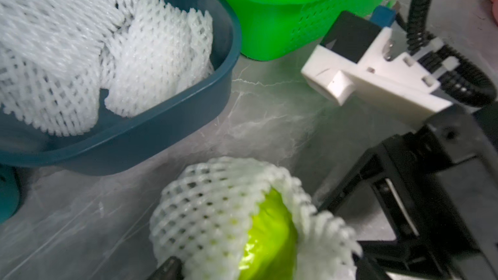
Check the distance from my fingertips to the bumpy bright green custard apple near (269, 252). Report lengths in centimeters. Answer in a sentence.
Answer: Right now, the bumpy bright green custard apple near (269, 252) is 0.6 cm from the gripper tips.
